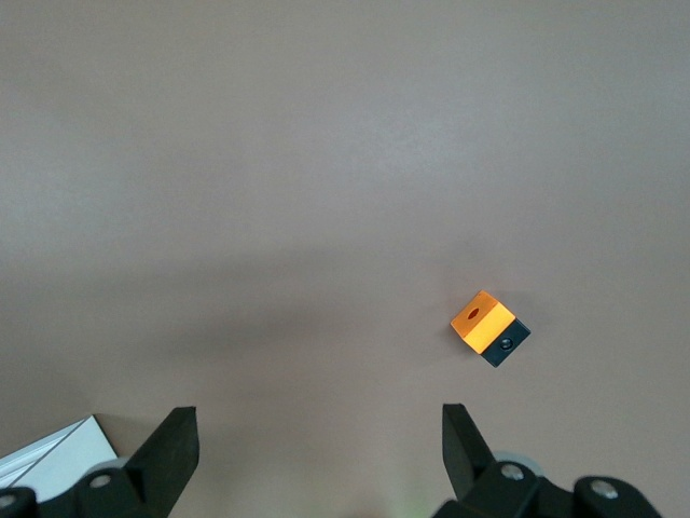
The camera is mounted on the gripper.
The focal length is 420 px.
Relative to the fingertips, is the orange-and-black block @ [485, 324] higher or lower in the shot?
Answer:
higher
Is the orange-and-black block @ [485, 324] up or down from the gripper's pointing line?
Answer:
down
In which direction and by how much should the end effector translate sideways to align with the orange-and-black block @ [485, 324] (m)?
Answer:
right 0.201 m
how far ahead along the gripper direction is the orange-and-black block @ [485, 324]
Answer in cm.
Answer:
39.2 cm
